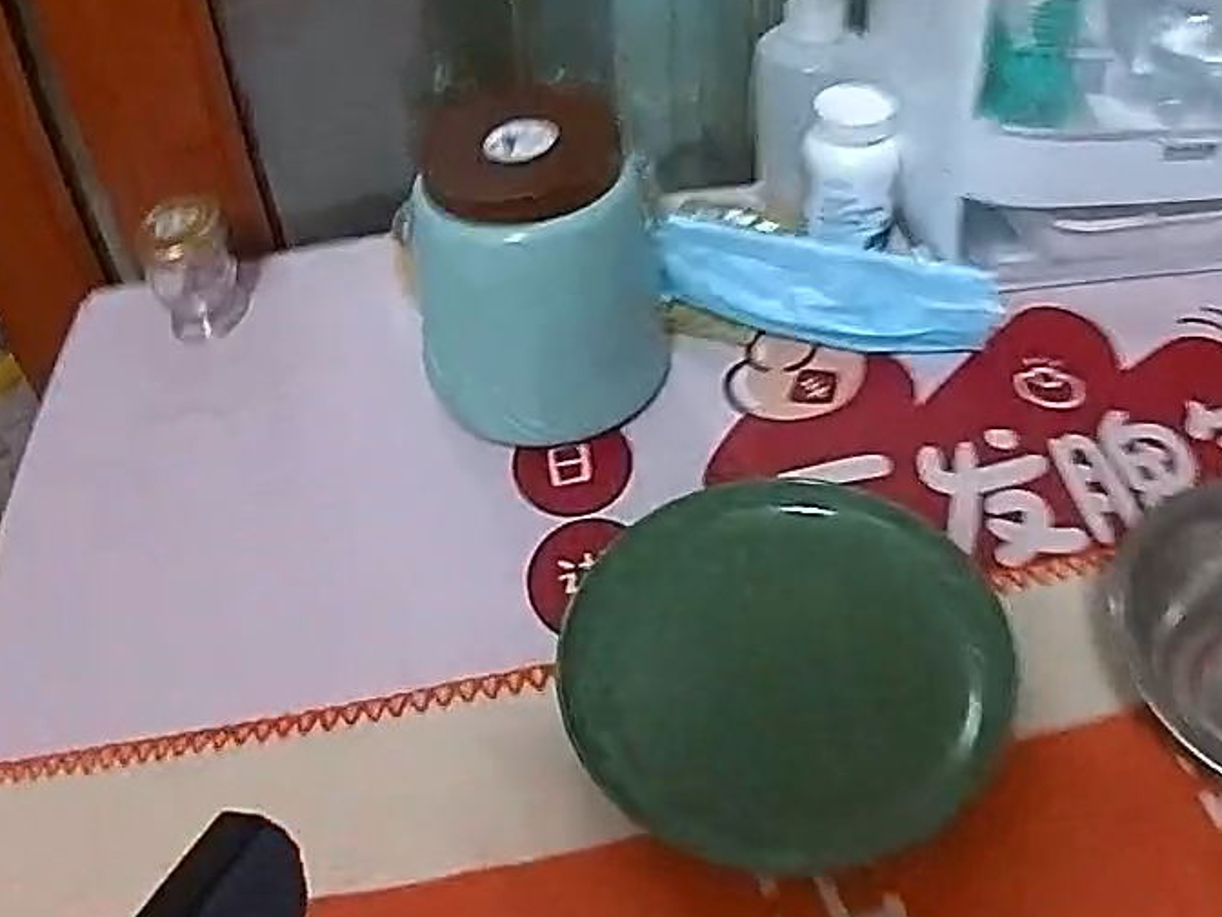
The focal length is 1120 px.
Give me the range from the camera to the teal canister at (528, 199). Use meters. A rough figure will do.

The camera is 0.43 meters from the teal canister at (528, 199).

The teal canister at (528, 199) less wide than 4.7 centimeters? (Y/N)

N.

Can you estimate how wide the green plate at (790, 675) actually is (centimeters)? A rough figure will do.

Approximately 18 centimeters.

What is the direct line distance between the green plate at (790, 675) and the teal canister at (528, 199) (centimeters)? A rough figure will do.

About 22 centimeters, straight-line.

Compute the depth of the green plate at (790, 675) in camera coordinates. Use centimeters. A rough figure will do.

I'd say 44 centimeters.

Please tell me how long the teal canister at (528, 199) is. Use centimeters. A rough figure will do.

I make the teal canister at (528, 199) about 16 centimeters.

